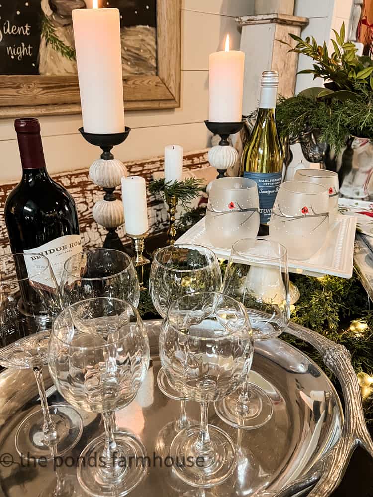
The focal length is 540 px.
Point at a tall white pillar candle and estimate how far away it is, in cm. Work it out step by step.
Pixel: (99, 68)
Edges: (93, 1), (104, 133)
Apparent size = √((104 - 93)² + (133 - 1)²) = 132 px
Actual size ≈ 19.4 cm
Distance from the camera = focal length · actual size / apparent size = 540 · 19.4 / 132 = 79.4 cm
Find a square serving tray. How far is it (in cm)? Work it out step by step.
Pixel: (313, 266)
Edges: (176, 241), (352, 253)
Apparent size = √((352 - 176)² + (253 - 241)²) = 176 px
Actual size ≈ 27.5 cm
Distance from the camera = focal length · actual size / apparent size = 540 · 27.5 / 176 = 84.4 cm
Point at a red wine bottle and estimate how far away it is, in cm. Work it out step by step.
Pixel: (40, 206)
Edges: (22, 118), (58, 283)
Apparent size = √((58 - 22)² + (283 - 118)²) = 169 px
Actual size ≈ 23.9 cm
Distance from the camera = focal length · actual size / apparent size = 540 · 23.9 / 169 = 76.4 cm
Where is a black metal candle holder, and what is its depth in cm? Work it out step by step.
Pixel: (108, 185)
Edges: (105, 134), (112, 247)
Apparent size = √((112 - 105)² + (247 - 134)²) = 113 px
Actual size ≈ 18.1 cm
Distance from the camera = focal length · actual size / apparent size = 540 · 18.1 / 113 = 86.5 cm
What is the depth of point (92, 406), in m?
0.57
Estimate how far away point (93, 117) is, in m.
0.80
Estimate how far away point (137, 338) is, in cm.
57.7
